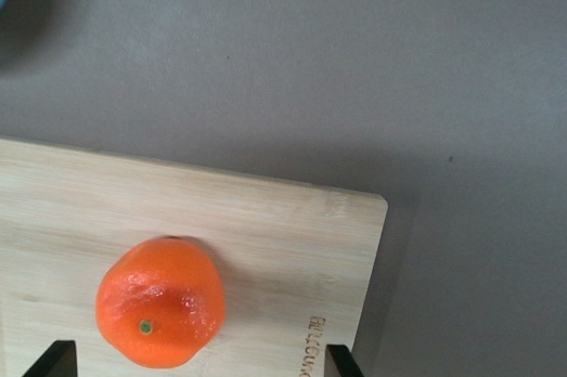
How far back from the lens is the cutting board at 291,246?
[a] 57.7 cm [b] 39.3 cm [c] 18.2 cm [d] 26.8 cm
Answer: [d] 26.8 cm
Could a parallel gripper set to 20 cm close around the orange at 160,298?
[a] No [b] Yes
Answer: [b] Yes
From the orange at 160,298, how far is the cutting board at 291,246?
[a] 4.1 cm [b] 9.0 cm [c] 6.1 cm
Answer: [b] 9.0 cm
